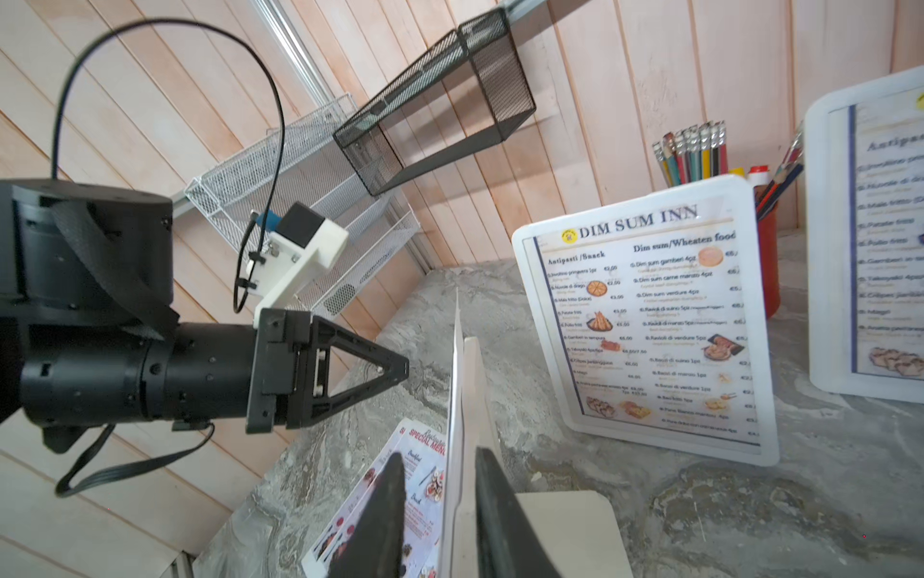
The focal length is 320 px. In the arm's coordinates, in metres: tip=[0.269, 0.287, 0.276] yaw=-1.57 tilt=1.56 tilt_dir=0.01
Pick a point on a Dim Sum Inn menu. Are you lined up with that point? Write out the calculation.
Dim Sum Inn menu: at (643, 271)
Spot straight below the gripper: below the image
Error right in the image ≈ 0.123 m
Error up in the image ≈ 0.172 m
Image right, in the arm's axes = (cos(yaw), sin(yaw)) = (cos(-1.57), sin(-1.57)) = (0.001, -1.000)
Image up, in the arm's axes = (-sin(yaw), cos(yaw)) = (1.000, 0.001)
Move = error right * image right + error up * image up = 0.123 * (0.001, -1.000) + 0.172 * (1.000, 0.001) = (0.172, -0.123) m
Goal = tip + move = (0.269, 0.287) + (0.172, -0.123) = (0.441, 0.164) m
Length of the move = sqrt(0.172^2 + (-0.123)^2) = 0.211 m
Lined up (within 0.02 m)? 0.211 >= 0.02, so no
